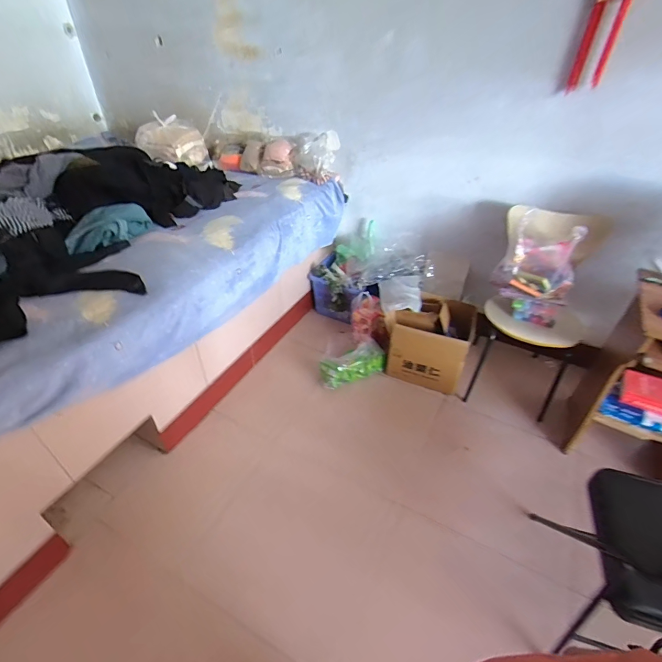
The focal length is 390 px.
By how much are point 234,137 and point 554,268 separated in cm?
185.7

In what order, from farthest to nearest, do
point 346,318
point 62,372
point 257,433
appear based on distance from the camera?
point 346,318, point 257,433, point 62,372

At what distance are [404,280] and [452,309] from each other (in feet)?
0.909

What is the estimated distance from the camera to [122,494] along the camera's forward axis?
154.5 centimetres

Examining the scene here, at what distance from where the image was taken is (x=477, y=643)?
128.2 centimetres

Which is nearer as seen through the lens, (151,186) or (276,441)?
(151,186)

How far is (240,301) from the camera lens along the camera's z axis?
166.0 cm

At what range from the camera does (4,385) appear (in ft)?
3.220

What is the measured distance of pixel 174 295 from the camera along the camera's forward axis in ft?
4.412

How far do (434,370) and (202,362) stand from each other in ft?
3.528

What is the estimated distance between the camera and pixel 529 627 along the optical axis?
1271 millimetres

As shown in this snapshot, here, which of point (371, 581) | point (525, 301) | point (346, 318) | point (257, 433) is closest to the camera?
point (371, 581)

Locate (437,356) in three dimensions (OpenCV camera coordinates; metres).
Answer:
(0.499, 0.120, 1.825)

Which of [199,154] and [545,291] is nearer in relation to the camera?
[545,291]

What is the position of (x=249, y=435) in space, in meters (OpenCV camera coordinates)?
(-0.380, 0.485, 1.798)

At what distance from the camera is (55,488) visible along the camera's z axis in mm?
1207

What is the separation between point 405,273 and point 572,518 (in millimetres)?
1253

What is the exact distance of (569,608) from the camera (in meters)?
1.275

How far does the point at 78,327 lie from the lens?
1.181 m

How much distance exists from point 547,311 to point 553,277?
145 millimetres

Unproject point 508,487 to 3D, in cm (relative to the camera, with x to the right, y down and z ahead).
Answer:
(71.2, 62.6, 155.3)

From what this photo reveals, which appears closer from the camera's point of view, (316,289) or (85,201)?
(85,201)

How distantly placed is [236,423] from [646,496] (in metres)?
1.524
